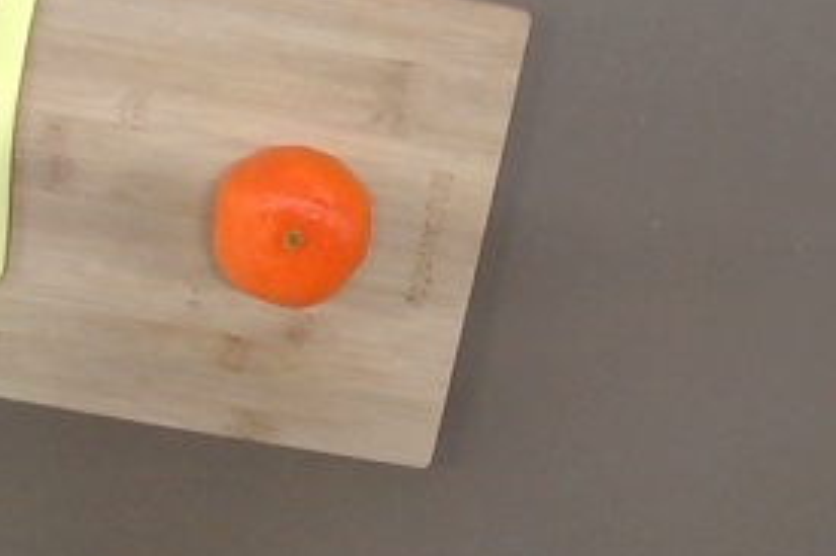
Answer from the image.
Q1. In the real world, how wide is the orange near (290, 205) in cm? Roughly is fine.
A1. About 7 cm

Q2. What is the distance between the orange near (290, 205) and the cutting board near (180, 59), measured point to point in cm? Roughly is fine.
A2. About 10 cm

